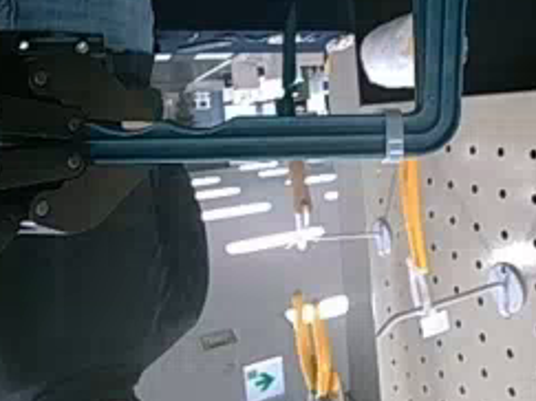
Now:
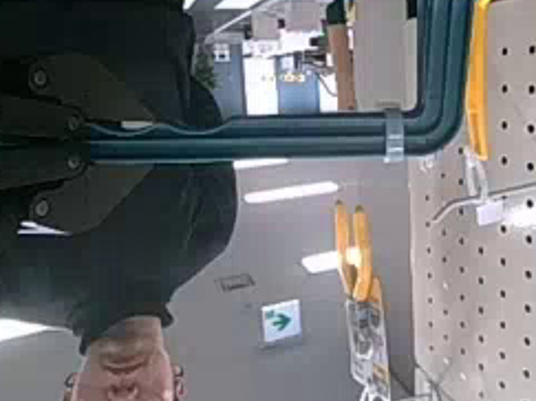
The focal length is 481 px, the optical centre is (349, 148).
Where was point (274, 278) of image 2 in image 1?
[257, 334]
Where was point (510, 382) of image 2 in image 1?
out of view
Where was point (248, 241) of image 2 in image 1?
[229, 295]
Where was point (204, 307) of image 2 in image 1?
[183, 368]
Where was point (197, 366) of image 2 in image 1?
out of view
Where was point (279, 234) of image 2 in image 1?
[261, 287]
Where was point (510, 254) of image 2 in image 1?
[466, 350]
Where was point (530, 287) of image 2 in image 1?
[486, 387]
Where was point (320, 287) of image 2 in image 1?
hidden
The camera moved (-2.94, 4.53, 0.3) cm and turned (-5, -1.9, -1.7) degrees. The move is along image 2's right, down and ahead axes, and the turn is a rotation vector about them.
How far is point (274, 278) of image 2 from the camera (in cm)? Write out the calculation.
In image 1: (257, 334)
Lens distortion: small
Without the rotation = (257, 334) rotated by (5, 1.9, 1.7) degrees = (271, 284)
Shift in y = 284 - 278 = 6 px, too small to triangulate
Estimated depth ≈ 360.8 cm
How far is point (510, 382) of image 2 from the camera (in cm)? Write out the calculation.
In image 1: out of view, so can't triangulate
Estimated depth ≈ 40.7 cm
